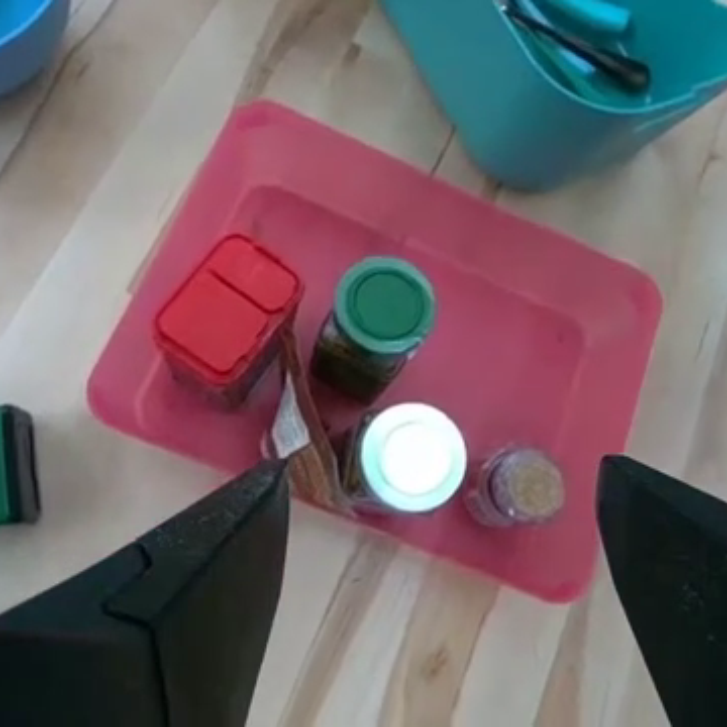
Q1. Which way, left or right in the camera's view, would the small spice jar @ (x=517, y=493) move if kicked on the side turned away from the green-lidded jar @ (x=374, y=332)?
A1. left

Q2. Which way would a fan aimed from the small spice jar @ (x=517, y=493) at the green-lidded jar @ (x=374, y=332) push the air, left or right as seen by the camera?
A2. left

